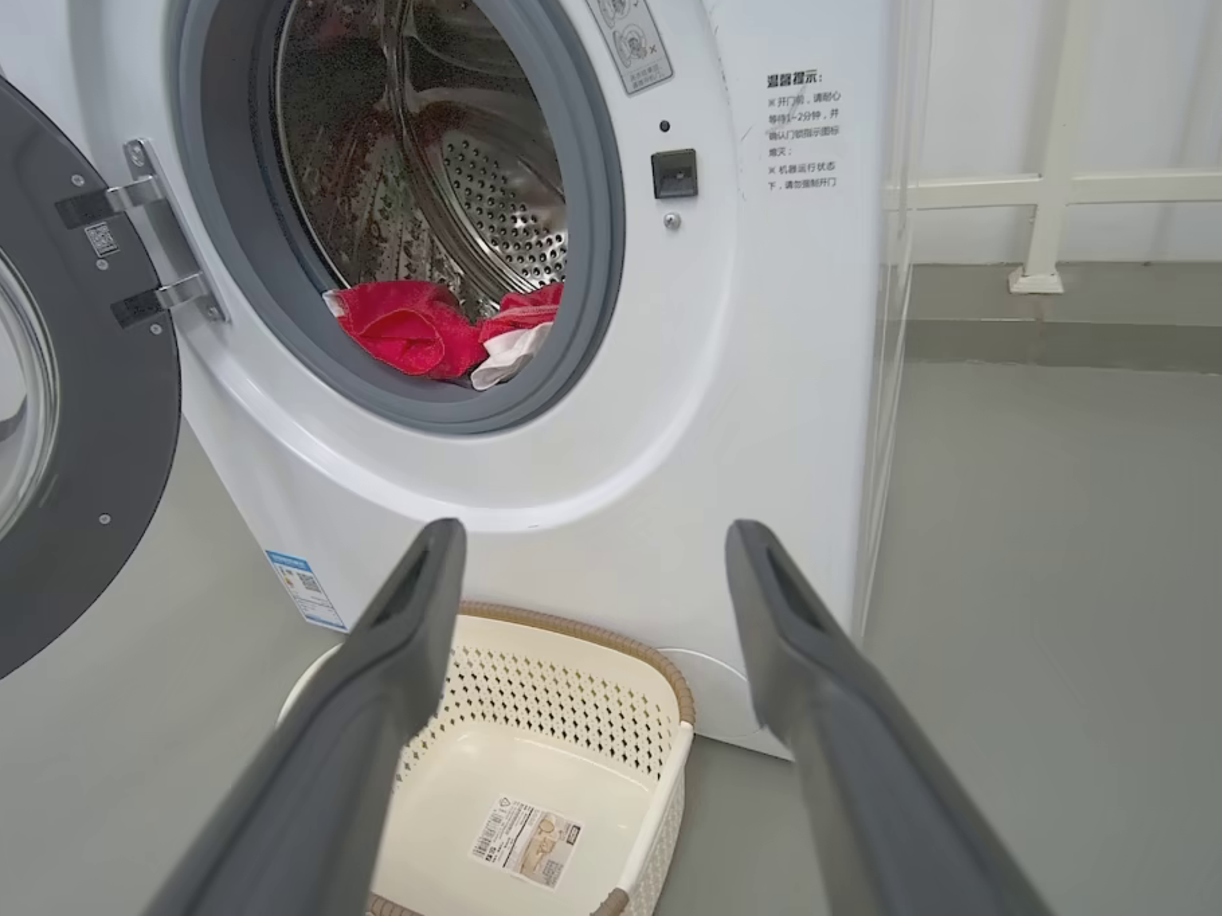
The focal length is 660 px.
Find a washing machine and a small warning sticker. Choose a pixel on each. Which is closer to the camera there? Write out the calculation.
Washing machine: pixel (65, 192), depth: about 44.8 cm
Small warning sticker: pixel (529, 837), depth: about 55.6 cm
Depths: 44.8 < 55.6
Answer: washing machine
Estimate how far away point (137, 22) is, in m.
0.409
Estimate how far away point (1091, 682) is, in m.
0.571
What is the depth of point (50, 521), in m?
0.471
